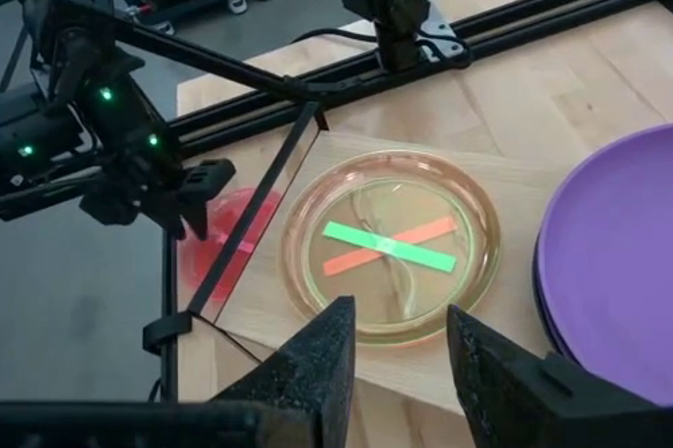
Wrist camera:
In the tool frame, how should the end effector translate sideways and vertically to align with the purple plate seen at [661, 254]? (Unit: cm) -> right by 15.9 centimeters, then down by 3.7 centimeters
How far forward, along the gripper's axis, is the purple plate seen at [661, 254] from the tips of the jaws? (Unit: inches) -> 4.9 inches
